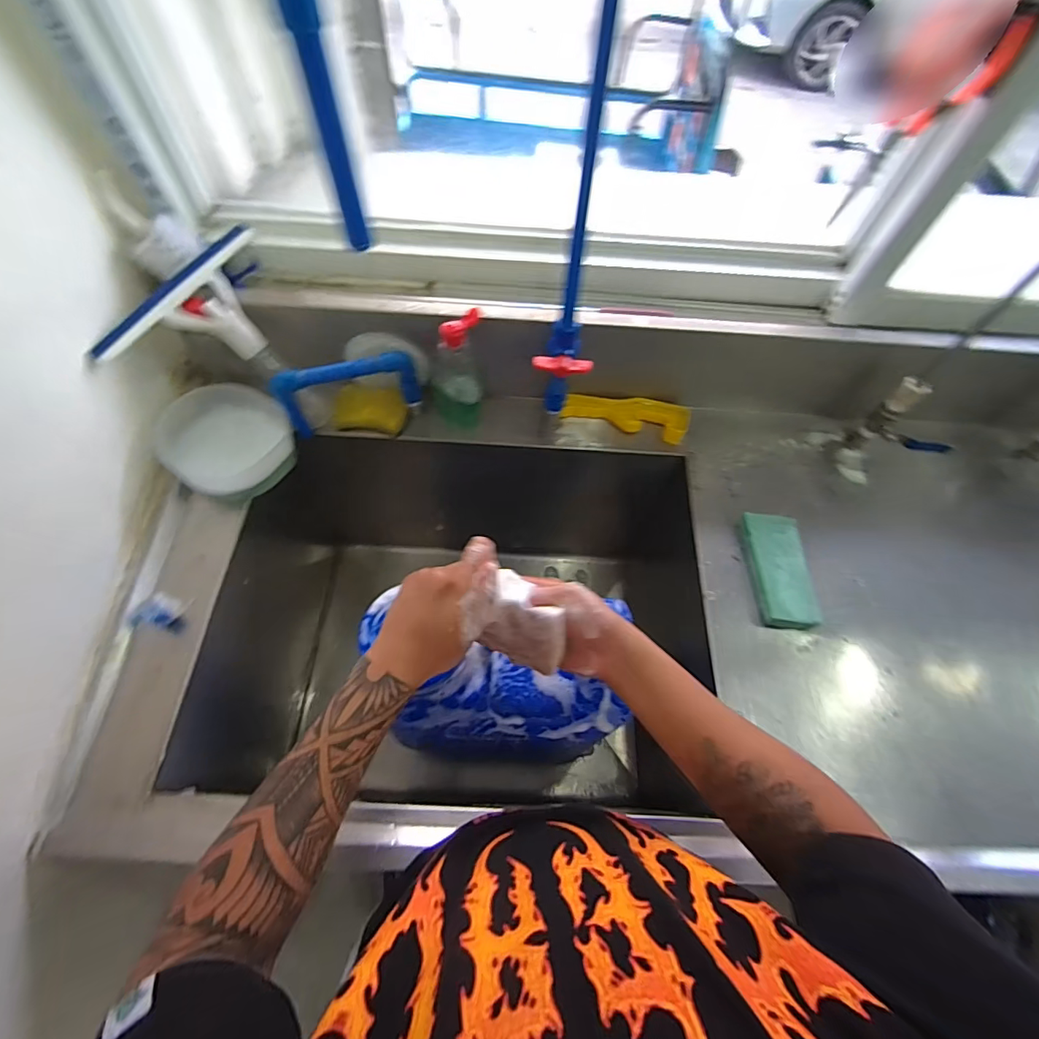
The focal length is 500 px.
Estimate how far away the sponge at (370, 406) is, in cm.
72.9
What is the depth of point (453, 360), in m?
0.661
